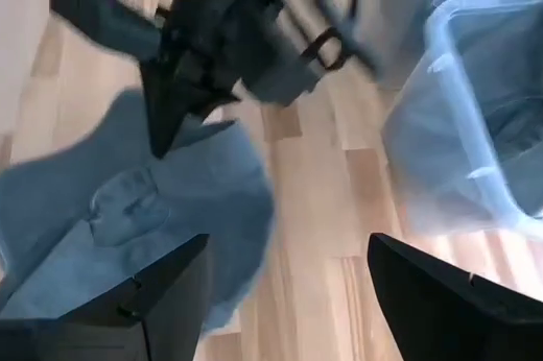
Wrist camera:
Work out how far the hat near column 133, row 218 is from the camera's viewpoint. Tell me briefly. -> Looks like 31 centimeters.
The gripper needs to line up with the hat near column 133, row 218; what side-to-side move does that take? Tell me briefly. -> Best guess: 13 centimeters to the left.
